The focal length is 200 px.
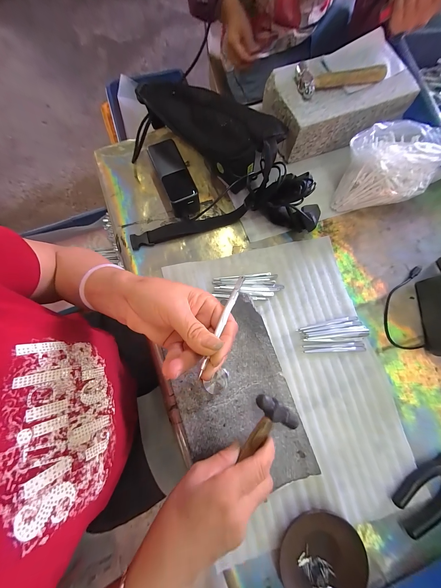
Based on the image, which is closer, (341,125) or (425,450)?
(425,450)

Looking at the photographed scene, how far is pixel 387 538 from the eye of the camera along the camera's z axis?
291mm

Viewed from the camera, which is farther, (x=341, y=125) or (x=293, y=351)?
(x=341, y=125)

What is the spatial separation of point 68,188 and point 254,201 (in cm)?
115.7

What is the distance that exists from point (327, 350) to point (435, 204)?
0.383 m

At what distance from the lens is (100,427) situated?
22.4 centimetres

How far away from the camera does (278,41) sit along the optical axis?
52.5cm

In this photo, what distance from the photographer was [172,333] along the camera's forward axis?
21.3 cm

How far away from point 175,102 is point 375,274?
481 millimetres

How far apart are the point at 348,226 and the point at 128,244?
424mm

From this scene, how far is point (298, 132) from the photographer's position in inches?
13.95

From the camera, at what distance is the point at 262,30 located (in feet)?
1.751

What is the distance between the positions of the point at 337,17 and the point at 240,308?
0.823 metres

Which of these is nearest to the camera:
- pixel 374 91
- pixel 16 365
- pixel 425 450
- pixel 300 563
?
pixel 16 365

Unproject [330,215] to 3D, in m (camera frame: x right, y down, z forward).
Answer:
(0.217, -0.155, 0.399)

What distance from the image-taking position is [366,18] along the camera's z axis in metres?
0.443

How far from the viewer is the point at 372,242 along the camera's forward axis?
0.389 m

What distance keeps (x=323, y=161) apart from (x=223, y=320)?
0.436 metres

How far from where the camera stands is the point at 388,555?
0.932ft

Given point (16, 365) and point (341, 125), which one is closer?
point (16, 365)

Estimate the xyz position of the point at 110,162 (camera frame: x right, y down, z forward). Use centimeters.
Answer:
(-23.0, -27.5, 42.3)

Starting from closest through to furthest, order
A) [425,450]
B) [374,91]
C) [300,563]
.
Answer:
[300,563]
[425,450]
[374,91]

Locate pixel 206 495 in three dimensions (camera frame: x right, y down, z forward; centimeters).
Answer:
(-1.3, 18.4, 18.4)
